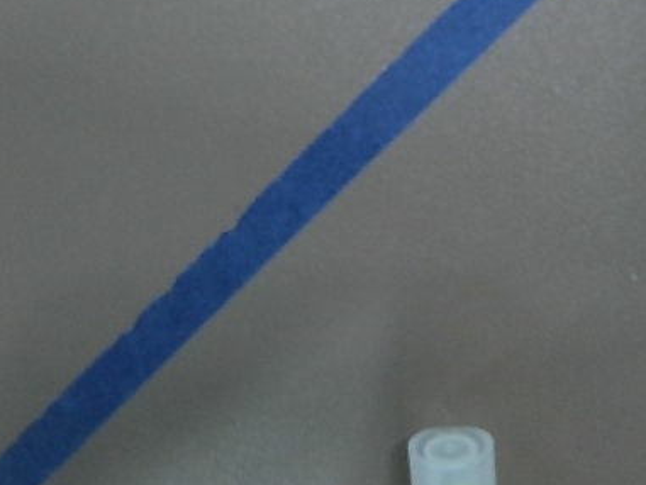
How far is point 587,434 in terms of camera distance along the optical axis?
0.148 metres

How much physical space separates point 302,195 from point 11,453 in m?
0.082

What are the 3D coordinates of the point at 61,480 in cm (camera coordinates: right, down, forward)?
(-5.3, 4.8, 17.0)

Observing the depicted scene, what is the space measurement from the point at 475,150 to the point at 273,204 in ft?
0.128

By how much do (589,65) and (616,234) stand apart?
0.103ft

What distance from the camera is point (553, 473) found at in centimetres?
15.2

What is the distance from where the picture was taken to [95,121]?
151 millimetres

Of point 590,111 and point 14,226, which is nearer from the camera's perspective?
point 590,111

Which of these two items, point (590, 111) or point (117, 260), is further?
point (117, 260)

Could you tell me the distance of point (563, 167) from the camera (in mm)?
138

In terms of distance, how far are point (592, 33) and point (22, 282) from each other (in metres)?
0.118

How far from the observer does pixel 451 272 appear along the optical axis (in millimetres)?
146

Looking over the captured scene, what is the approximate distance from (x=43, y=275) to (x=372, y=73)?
0.076 metres

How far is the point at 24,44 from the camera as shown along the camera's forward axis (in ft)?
0.491

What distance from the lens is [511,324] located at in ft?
0.479

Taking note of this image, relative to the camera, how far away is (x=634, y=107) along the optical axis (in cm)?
13.3

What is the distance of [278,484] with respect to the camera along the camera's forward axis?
16.2 cm

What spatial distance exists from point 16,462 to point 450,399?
90 millimetres

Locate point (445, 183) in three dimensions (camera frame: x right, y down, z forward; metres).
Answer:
(0.022, -0.011, 0.142)

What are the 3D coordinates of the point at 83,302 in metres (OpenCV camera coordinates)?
(-0.046, 0.012, 0.160)
